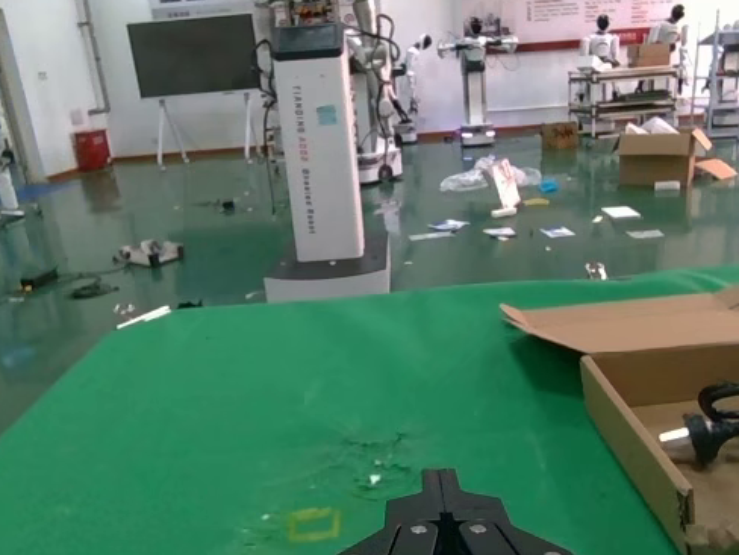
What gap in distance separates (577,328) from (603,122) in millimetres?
5554

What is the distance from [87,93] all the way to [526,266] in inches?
221.28

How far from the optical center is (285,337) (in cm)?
72.8

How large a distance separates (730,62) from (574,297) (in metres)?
5.695

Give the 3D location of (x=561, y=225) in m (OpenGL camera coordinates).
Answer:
(1.165, 0.317, -3.556)

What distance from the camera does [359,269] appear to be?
2.511 meters

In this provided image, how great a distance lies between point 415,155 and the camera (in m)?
5.746

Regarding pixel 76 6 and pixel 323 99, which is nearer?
pixel 323 99

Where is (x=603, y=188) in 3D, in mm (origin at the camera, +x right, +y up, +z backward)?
(1708, 646, -4242)

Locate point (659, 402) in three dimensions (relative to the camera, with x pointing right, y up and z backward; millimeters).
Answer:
(256, -110, -512)

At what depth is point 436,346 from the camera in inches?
26.43

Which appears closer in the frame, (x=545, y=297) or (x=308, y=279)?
(x=545, y=297)

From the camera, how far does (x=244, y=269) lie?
3.490m

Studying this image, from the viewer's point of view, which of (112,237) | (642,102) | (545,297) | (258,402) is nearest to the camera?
(258,402)

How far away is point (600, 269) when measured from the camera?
2862 millimetres

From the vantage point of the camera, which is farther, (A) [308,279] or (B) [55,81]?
(B) [55,81]

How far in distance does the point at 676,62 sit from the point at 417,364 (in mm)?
6116

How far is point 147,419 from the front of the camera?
0.588 m

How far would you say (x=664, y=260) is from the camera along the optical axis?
290.9 cm

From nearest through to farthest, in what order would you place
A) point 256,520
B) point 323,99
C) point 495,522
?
point 495,522, point 256,520, point 323,99

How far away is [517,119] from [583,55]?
930 mm

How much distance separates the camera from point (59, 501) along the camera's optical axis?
483 mm

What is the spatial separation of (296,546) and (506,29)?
21.593 feet
